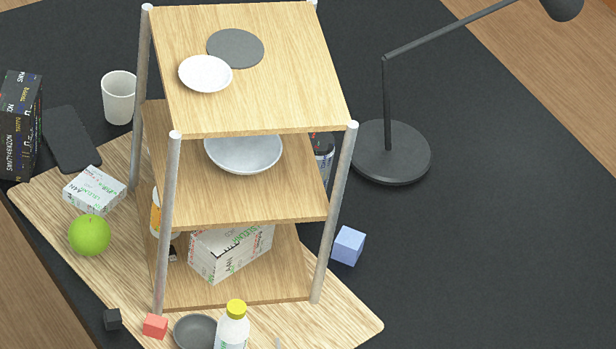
Given the phone located at (68, 140) and the bottle located at (232, 326), the farther one from the lens is the phone.
From where the picture was taken, the bowl located at (245, 153) is about 2.38 m away.
A string stretched from the bowl located at (245, 153) to the surface at (107, 329) would measure 0.35 m.
The estimated distance from the box located at (20, 124) to the phone located at (68, 140) is 0.18 m.
The distance between the camera and the surface at (437, 214) comes out to 2.65 m.
The actual distance between the bottle located at (232, 326) and the surface at (230, 312) is close to 0.03 m.
